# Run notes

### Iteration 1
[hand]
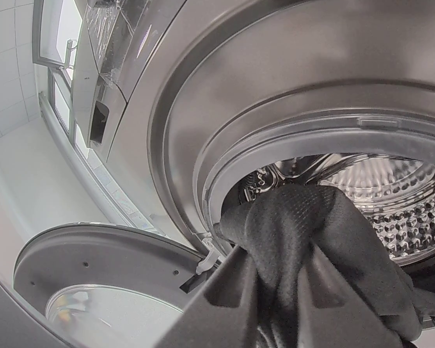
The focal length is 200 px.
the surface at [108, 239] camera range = 10.8 inches.

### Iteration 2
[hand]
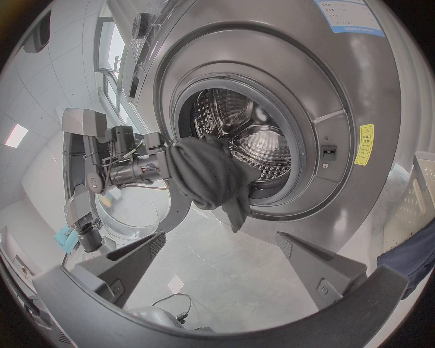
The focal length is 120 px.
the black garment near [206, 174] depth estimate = 6.1 inches.
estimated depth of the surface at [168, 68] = 6.6 inches.

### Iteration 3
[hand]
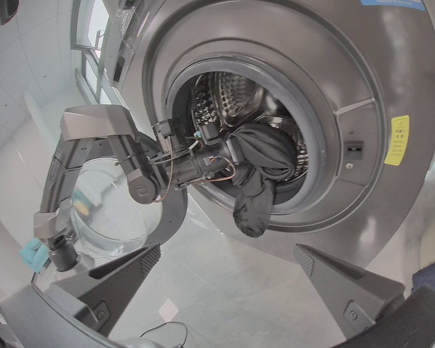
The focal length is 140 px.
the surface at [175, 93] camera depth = 8.7 inches.
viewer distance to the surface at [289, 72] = 4.4 inches.
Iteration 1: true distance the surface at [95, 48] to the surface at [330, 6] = 8.0 inches.
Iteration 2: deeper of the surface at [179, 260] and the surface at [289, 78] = The surface at [179, 260].
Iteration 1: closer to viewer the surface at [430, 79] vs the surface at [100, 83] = The surface at [430, 79].
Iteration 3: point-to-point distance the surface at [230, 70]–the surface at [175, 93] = 4.7 inches.
